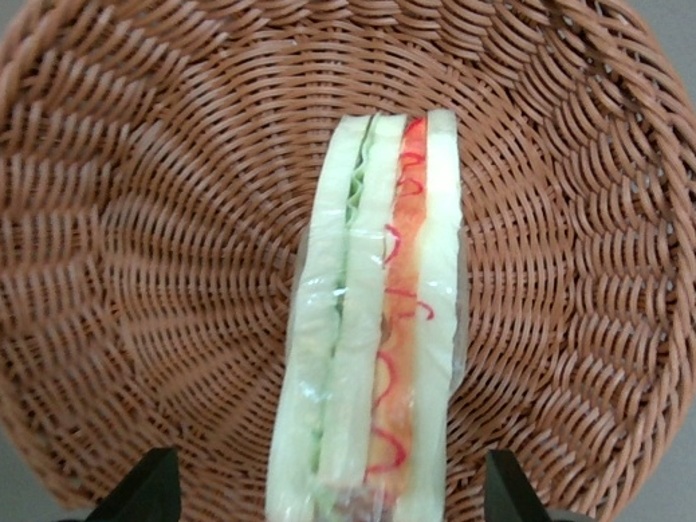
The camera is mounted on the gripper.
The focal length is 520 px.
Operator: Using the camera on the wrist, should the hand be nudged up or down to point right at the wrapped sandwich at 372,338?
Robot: up
